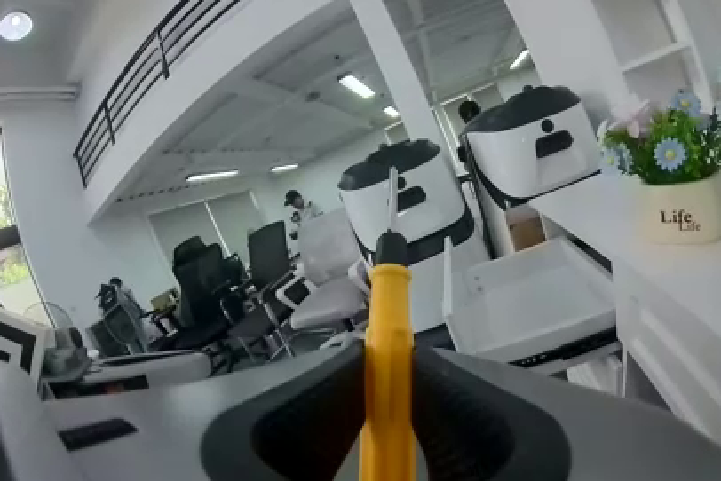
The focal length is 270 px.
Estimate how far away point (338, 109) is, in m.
4.450
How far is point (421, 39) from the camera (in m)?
3.090
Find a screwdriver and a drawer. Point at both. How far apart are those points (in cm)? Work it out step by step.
Screwdriver: pixel (386, 368), depth ≈ 10.1 cm
Drawer: pixel (533, 293), depth ≈ 62.0 cm
Offset across the image ≈ 38.0 cm
Depth offset = 62.0 - 10.1 = 51.9 cm
Straight-line distance = √(offset across the image² + depth offset²) = √(38.0² + 51.9²) = 64.3 cm
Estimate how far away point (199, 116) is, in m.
2.814
